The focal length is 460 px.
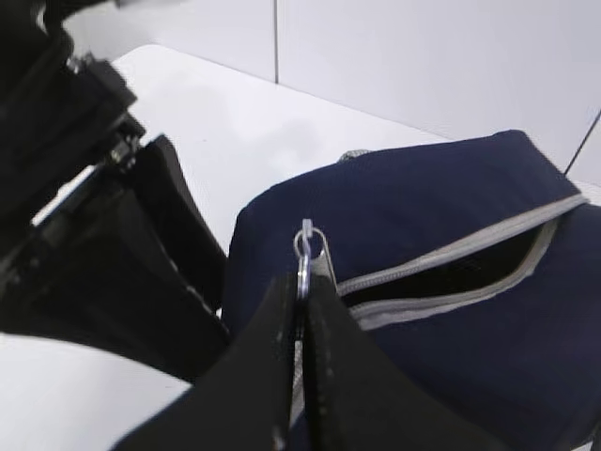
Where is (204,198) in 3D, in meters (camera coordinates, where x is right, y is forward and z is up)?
(-0.112, 0.526, 0.011)

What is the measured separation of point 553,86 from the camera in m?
0.485

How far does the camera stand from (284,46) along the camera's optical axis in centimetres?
63.8

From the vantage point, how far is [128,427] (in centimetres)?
34.4

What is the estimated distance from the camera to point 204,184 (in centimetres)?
54.1

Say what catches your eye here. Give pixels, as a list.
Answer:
- lunch bag [423,216]
- grey zipper [451,268]

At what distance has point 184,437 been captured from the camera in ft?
0.190

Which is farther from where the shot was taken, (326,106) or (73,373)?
(326,106)

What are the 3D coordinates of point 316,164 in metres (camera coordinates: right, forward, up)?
(0.017, 0.561, 0.053)

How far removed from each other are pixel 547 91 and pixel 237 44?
42.0 cm

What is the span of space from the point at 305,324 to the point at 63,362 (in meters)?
0.353

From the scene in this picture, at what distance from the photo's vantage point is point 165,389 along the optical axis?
361 mm

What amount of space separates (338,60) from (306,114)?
0.266ft

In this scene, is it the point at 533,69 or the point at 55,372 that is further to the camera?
the point at 533,69

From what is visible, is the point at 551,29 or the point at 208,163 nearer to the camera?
the point at 551,29

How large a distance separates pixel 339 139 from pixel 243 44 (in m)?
0.216

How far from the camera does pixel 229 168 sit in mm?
560

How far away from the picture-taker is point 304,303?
10.3 centimetres
